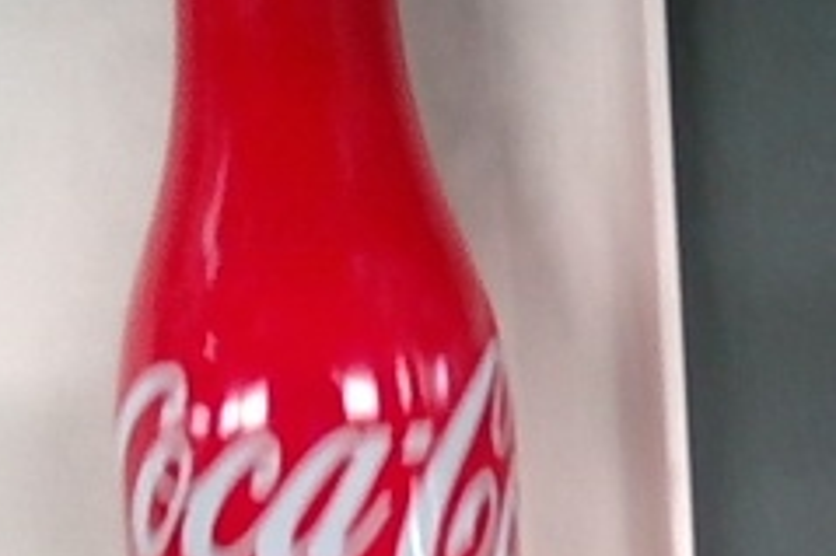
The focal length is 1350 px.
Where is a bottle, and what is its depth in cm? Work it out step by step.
Location: (316, 414)
Edges: (125, 496), (512, 464)
Apparent span = √((512 − 125)² + (496 − 464)²) = 388 px
Real span ≈ 4.9 cm
Distance = focal length × real span ÷ apparent span = 1350 × 4.9 ÷ 388 = 17.0 cm
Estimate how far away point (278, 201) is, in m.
0.162
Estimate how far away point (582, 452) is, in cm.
21.4
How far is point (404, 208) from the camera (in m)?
0.168
